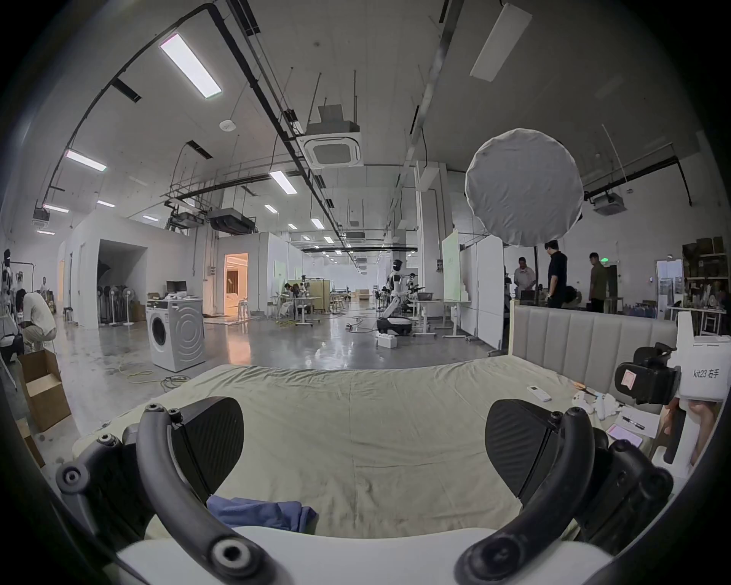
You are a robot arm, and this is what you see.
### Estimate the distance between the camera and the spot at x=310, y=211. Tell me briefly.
Its depth is about 7.63 m.

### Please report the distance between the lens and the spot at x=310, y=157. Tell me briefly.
Maybe 3.21 m.

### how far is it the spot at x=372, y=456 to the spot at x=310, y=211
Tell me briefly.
8.24 m

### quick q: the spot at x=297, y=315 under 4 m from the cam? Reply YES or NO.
NO

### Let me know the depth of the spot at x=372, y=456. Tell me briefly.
About 0.50 m.

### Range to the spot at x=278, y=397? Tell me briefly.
It's roughly 0.83 m from the lens.

